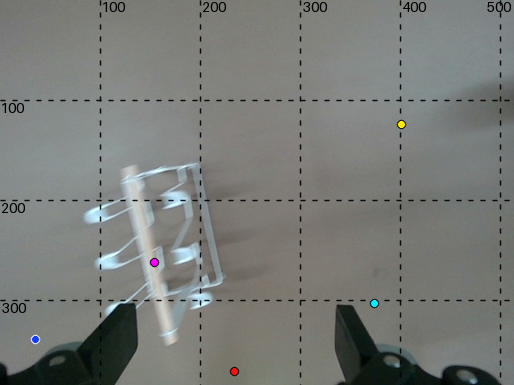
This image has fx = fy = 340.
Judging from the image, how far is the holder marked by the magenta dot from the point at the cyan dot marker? ~44.1 cm
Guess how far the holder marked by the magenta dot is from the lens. ~44.8 cm
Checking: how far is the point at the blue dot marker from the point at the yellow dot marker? ~79.8 cm
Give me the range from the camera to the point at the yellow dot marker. ~61.9 cm
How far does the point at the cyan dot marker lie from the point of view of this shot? ~65.7 cm
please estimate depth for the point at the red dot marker ~65.9 cm
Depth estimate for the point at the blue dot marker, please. ~63.1 cm
